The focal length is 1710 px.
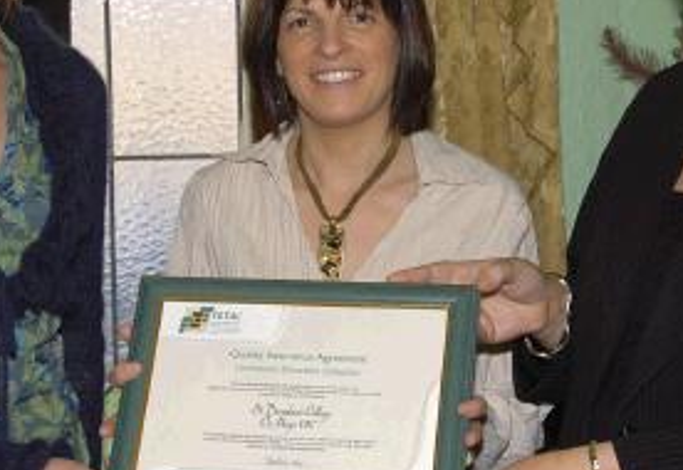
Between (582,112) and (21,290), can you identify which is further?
(582,112)

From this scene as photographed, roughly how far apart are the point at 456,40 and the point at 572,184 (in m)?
0.58

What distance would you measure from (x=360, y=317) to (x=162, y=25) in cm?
198

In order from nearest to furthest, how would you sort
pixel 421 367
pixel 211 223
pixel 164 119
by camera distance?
pixel 421 367, pixel 211 223, pixel 164 119

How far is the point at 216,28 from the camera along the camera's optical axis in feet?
13.4

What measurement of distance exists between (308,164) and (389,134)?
0.44 feet

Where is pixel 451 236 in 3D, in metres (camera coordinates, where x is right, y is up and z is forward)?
(0.16, 0.00, 2.51)

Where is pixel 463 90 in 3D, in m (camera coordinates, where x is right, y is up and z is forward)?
(0.28, 0.33, 3.89)

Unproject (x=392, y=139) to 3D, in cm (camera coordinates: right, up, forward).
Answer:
(8, 15, 263)

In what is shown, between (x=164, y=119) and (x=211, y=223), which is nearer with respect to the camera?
(x=211, y=223)

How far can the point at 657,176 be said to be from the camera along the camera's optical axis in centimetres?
222

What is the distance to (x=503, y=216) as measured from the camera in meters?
2.53

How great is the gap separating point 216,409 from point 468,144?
5.90ft

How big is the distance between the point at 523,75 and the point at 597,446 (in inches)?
80.4

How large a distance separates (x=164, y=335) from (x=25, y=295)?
0.19m

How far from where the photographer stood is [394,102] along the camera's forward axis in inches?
104

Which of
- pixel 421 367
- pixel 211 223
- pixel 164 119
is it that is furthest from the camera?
pixel 164 119

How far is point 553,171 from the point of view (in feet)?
12.8

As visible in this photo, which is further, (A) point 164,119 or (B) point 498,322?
(A) point 164,119

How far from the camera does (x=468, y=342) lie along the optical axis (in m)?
2.16

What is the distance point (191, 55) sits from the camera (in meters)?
4.07

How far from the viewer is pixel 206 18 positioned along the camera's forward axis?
4.07 m

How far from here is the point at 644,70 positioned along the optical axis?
13.6 ft
